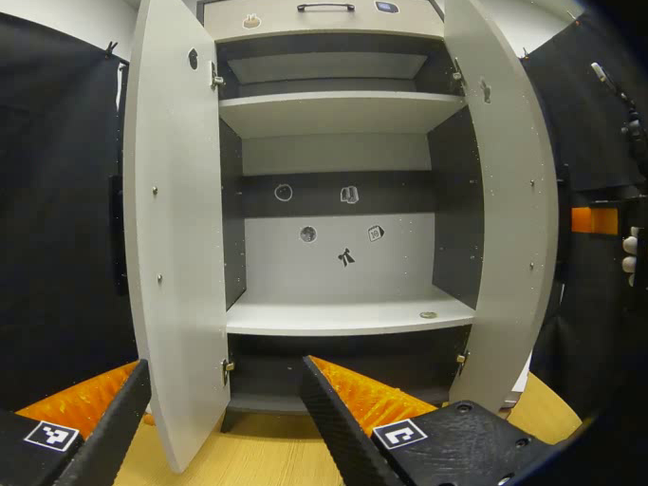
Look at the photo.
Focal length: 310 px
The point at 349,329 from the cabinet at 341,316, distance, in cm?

Approximately 6.7 centimetres.

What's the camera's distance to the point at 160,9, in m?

Approximately 0.227 metres.

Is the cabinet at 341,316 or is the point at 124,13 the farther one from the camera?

The point at 124,13.

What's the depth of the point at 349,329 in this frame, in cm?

Approximately 50.9 centimetres.

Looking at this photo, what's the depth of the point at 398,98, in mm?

Approximately 498 millimetres.

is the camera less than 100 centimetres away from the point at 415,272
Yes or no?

Yes.

